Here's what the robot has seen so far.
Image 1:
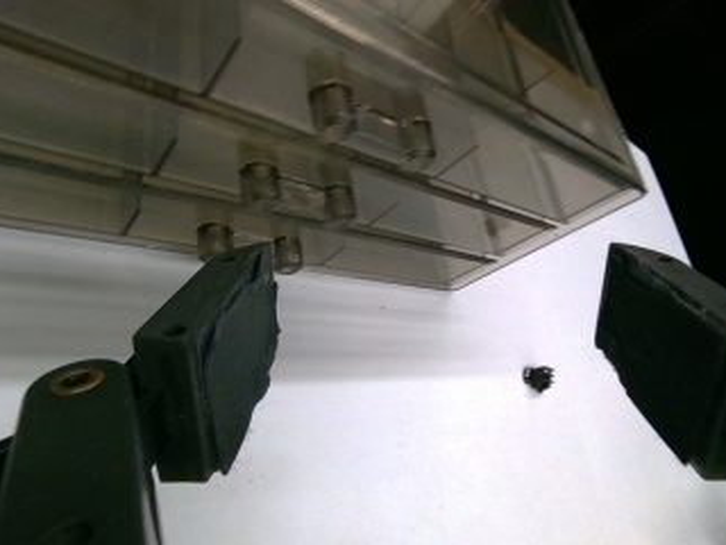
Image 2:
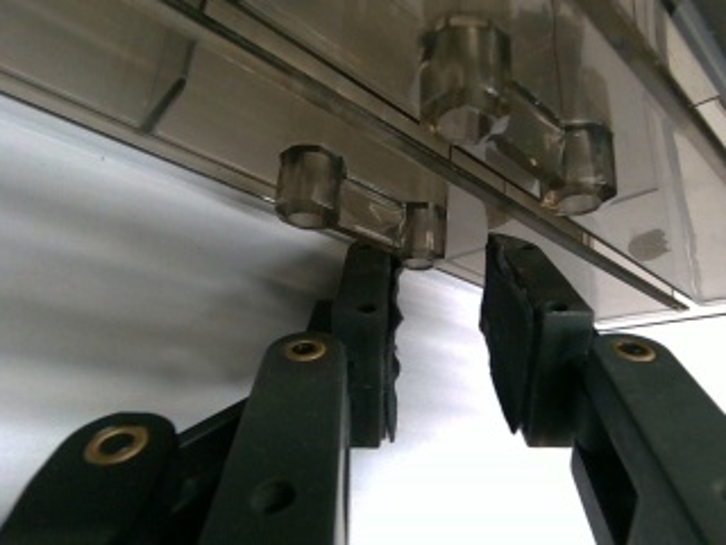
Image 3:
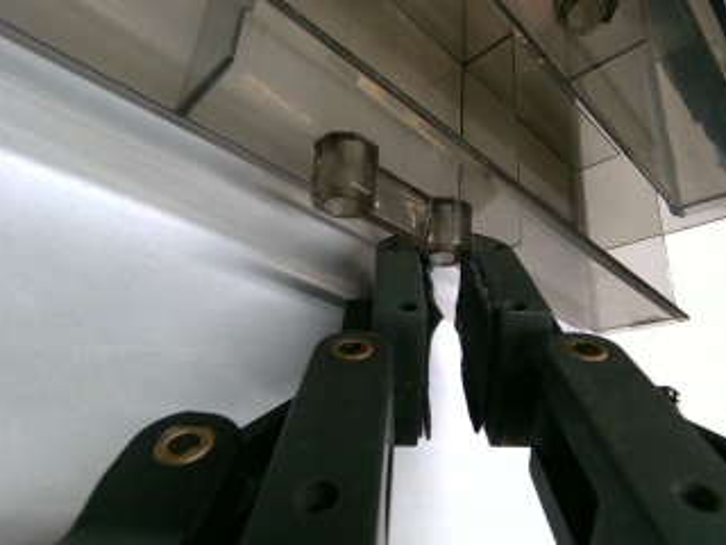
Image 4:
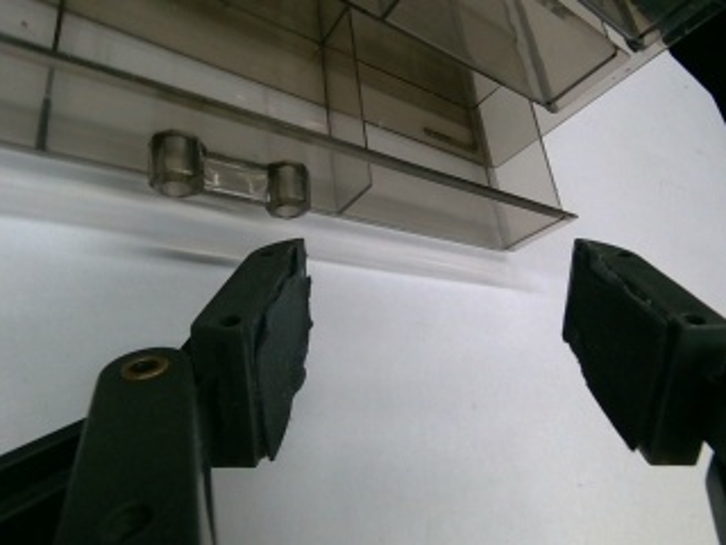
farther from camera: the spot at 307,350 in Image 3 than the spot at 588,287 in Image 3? no
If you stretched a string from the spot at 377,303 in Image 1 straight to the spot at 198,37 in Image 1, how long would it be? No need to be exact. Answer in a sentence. The distance of the spot at 377,303 in Image 1 from the spot at 198,37 in Image 1 is about 0.14 m.
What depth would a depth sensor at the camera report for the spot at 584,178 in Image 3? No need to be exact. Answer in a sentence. The spot at 584,178 in Image 3 appears at a camera distance of 0.18 m.
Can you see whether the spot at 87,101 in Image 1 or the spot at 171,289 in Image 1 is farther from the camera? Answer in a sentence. For the spot at 87,101 in Image 1 versus the spot at 171,289 in Image 1, the deeper object is the spot at 171,289 in Image 1.
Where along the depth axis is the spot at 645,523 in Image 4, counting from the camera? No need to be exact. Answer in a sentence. Measured from the camera, the spot at 645,523 in Image 4 is 0.18 m away.
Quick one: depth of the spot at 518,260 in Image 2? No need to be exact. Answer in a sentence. The estimated depth of the spot at 518,260 in Image 2 from the camera is 0.08 m.
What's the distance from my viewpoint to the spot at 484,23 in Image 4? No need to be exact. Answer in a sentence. The camera sees the spot at 484,23 in Image 4 at a depth of 0.13 m.
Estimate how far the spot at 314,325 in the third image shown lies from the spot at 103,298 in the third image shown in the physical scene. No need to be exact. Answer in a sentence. The spot at 103,298 in the third image shown and the spot at 314,325 in the third image shown are 0.03 m apart.
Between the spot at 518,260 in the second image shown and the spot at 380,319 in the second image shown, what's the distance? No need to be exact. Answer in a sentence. As the crow flies, the spot at 518,260 in the second image shown to the spot at 380,319 in the second image shown is 0.03 m.
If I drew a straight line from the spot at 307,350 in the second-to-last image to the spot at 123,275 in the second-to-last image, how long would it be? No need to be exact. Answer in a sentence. The distance of the spot at 307,350 in the second-to-last image from the spot at 123,275 in the second-to-last image is about 0.03 m.
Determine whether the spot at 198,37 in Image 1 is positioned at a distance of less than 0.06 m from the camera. no
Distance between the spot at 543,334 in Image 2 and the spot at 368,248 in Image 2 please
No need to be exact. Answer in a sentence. Taking depth into account, the spot at 543,334 in Image 2 and the spot at 368,248 in Image 2 are 0.04 m apart.
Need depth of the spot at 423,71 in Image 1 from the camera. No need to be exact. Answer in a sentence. The spot at 423,71 in Image 1 appears at a camera distance of 0.11 m.
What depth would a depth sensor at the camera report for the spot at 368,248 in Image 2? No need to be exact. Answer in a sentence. Along the camera's viewing axis, the spot at 368,248 in Image 2 is 0.09 m out.
